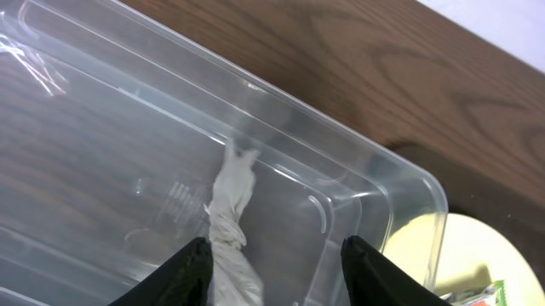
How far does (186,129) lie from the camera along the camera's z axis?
0.721 feet

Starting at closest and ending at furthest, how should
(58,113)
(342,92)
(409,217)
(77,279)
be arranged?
(409,217), (77,279), (58,113), (342,92)

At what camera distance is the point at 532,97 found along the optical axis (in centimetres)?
32.9

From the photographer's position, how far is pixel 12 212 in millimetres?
179

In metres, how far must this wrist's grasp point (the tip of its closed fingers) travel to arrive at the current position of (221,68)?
0.088

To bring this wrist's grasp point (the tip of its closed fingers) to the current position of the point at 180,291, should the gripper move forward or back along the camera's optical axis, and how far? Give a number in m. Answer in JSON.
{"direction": "back", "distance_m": 0.027}

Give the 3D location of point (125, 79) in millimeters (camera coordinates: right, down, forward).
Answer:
(-119, -59, 220)

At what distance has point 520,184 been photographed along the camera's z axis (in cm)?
29.1

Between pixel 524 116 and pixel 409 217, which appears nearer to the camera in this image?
pixel 409 217

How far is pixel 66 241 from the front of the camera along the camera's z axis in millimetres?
182

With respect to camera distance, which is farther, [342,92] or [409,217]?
[342,92]

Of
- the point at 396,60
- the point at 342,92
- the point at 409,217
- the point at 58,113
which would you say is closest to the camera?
the point at 409,217

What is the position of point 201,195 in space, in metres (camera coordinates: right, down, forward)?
(-0.055, 0.032, 0.210)

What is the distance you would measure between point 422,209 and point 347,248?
7.4 centimetres

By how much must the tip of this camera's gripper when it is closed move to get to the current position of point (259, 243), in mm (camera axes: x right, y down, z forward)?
(-11, 35, 116)

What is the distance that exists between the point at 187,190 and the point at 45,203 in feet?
0.303

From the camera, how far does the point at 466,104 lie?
0.301m

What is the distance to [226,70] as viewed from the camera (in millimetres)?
134

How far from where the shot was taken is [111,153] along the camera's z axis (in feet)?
0.662

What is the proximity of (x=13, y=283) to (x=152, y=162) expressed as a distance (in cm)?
10.8

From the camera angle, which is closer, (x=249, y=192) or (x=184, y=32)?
(x=249, y=192)

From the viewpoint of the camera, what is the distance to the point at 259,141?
0.745ft

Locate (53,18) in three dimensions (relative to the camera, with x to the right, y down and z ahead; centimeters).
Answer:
(-16.9, -10.4, 20.9)

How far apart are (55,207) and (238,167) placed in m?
0.126

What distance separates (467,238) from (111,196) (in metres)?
0.296

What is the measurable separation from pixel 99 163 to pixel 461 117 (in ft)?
1.128

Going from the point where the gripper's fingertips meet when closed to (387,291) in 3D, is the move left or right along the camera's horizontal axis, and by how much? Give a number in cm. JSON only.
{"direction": "right", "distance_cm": 2.6}
